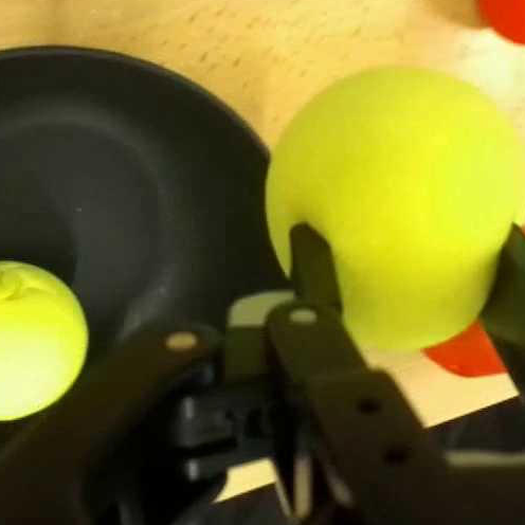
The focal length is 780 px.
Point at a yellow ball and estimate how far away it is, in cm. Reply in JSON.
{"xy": [398, 180], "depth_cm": 15.0}
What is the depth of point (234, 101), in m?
0.303
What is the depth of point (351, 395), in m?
0.095
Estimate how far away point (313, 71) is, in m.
0.308
